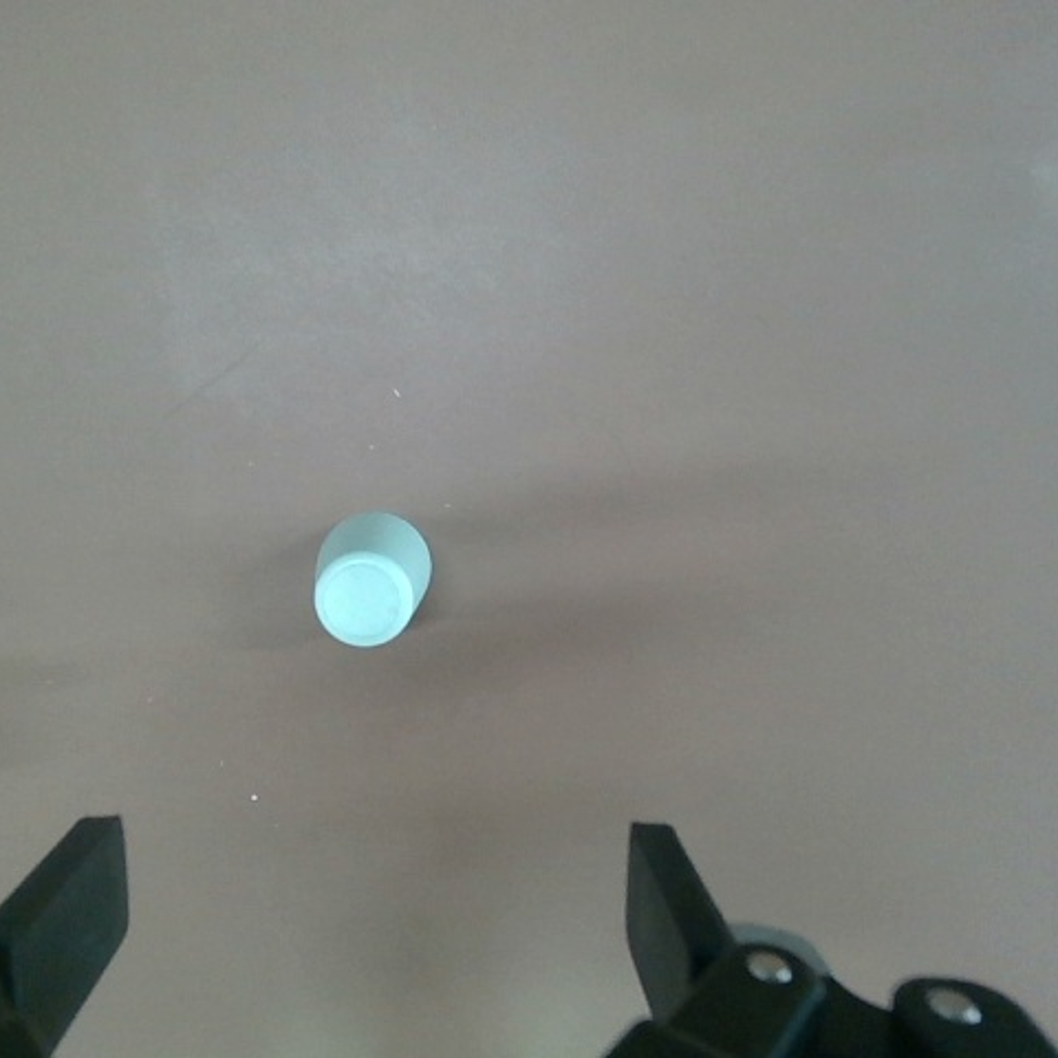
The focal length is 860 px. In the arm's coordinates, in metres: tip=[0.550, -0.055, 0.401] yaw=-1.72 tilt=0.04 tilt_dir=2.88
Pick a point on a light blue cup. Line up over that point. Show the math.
Light blue cup: at (375, 560)
Spot straight below the gripper: (422, 525)
Error right in the image ~ -0.025 m
Error up in the image ~ -0.008 m
Image right, in the arm's axes = (cos(yaw), sin(yaw)) = (cos(-1.72), sin(-1.72)) = (-0.149, -0.989)
Image up, in the arm's axes = (-sin(yaw), cos(yaw)) = (0.989, -0.149)
Move = error right * image right + error up * image up = -0.025 * (-0.149, -0.989) + (-0.008) * (0.989, -0.149) = (-0.004, 0.026) m
Goal = tip + move = (0.550, -0.055) + (-0.004, 0.026) = (0.546, -0.029) m
Length of the move = sqrt((-0.004)**2 + 0.026**2) = 0.026 m
Lined up already (within 0.02 m)? 0.026 >= 0.02, so no
